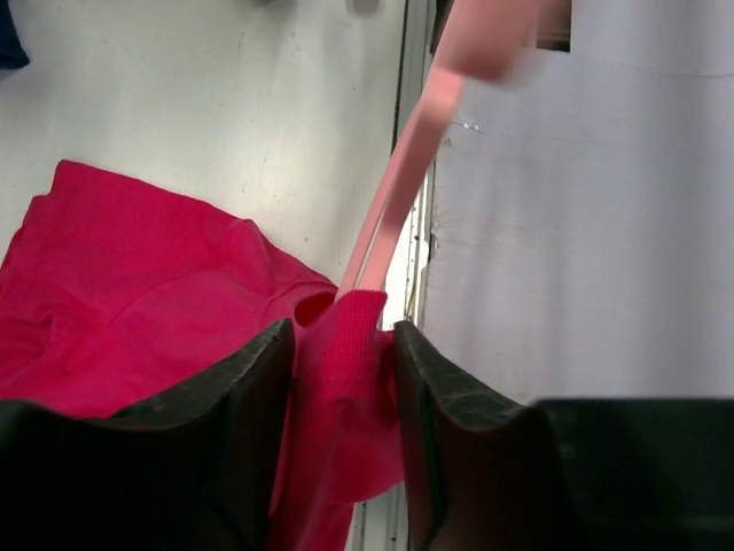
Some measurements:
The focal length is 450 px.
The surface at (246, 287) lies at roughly 392 mm from the camera.
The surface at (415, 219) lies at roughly 426 mm from the camera.
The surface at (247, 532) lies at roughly 95 mm from the camera.
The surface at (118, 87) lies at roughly 426 mm from the camera.
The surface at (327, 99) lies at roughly 434 mm from the camera.
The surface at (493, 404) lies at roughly 78 mm from the camera.
